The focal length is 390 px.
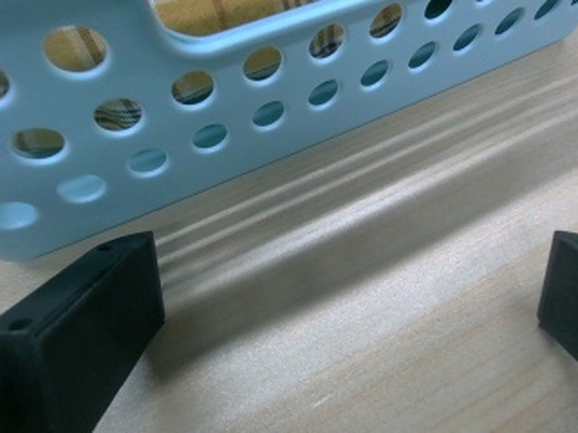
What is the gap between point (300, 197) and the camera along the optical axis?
0.524 ft

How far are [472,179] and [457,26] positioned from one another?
60 millimetres

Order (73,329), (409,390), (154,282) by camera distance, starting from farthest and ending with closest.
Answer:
(409,390) > (154,282) > (73,329)

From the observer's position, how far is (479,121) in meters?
0.173

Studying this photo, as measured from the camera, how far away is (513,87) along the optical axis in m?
0.181

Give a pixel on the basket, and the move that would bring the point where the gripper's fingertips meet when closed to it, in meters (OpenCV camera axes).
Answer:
[206,116], offset (-0.044, -0.039, 0.014)

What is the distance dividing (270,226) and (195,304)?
0.039m

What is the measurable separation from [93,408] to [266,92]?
9.8 centimetres

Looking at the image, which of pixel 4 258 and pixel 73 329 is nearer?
pixel 73 329

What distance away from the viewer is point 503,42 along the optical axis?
0.168 meters

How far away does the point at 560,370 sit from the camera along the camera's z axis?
0.406 feet

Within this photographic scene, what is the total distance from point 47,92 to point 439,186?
0.445 ft

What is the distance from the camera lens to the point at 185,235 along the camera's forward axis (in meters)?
0.155

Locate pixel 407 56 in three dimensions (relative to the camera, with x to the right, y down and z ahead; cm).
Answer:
(4.5, -6.1, 14.6)

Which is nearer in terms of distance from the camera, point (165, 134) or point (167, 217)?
point (165, 134)

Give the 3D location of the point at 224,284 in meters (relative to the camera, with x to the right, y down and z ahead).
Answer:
(-0.023, 0.025, 0.145)

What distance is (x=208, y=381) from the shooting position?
0.130 meters

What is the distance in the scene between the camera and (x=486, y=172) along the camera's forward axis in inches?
6.32
